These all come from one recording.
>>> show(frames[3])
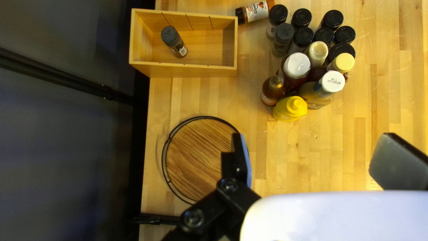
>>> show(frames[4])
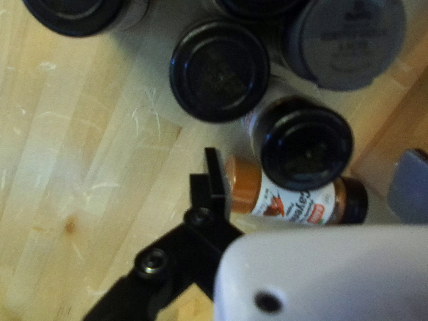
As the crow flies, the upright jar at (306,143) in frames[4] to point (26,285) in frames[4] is 12.5 inches.
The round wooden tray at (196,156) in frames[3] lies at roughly 25.7 inches from the camera.
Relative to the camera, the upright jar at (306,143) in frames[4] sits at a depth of 6.0 inches.
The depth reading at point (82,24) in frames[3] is 26.0 inches.
